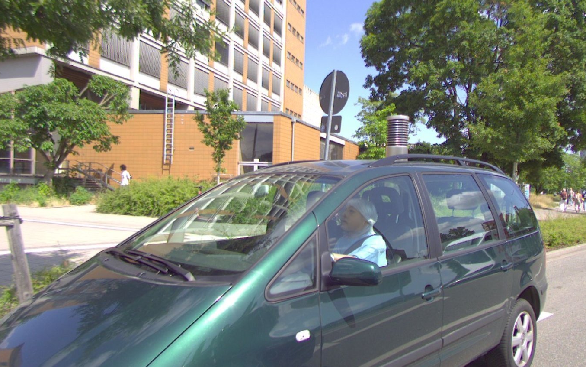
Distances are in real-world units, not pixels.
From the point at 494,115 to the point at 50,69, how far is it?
10.3 m

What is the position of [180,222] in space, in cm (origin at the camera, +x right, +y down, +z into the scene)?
(-83, 28, 316)

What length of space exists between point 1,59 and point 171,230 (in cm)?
305

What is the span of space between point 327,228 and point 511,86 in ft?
33.4

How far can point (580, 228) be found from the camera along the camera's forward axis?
43.9 ft

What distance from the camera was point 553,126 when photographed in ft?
89.6

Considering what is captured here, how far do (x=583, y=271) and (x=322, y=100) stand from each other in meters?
6.21

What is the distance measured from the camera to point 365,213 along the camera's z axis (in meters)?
2.93

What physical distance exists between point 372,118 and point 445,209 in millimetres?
20262

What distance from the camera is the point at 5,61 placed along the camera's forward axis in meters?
4.71

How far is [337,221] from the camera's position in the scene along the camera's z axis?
11.7ft

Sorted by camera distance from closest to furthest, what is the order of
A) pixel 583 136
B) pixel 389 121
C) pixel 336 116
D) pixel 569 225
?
pixel 336 116 → pixel 569 225 → pixel 389 121 → pixel 583 136

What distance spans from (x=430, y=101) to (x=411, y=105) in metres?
1.89

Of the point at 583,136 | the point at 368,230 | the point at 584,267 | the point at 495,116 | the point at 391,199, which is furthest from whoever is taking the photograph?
the point at 583,136

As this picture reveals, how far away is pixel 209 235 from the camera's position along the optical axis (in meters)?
3.34

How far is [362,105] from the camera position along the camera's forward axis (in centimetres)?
7409

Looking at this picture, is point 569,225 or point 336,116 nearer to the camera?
point 336,116

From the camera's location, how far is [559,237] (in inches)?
470

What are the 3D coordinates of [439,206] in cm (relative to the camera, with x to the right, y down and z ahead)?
(101, 16, 299)

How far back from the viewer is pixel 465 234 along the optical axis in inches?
142

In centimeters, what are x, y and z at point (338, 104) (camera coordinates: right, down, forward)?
(63, -105, 598)

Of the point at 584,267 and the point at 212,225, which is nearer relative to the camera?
the point at 212,225
